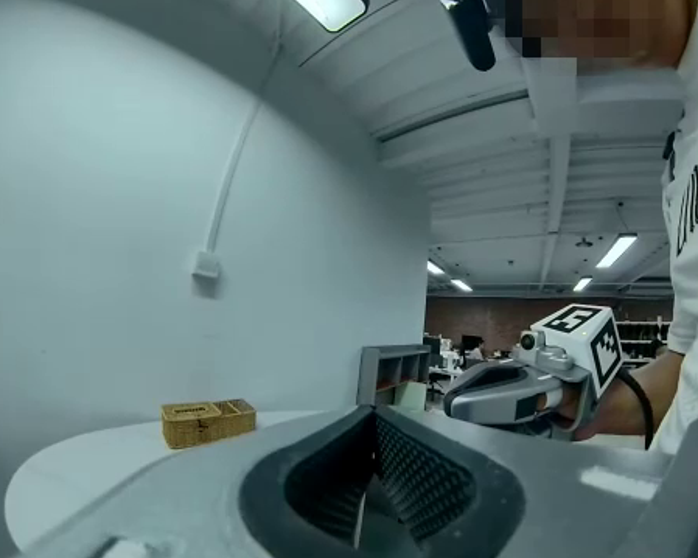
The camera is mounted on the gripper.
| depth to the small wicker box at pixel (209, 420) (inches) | 24.4 |
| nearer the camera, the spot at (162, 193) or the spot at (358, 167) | spot at (162, 193) |
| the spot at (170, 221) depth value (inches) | 29.3 |
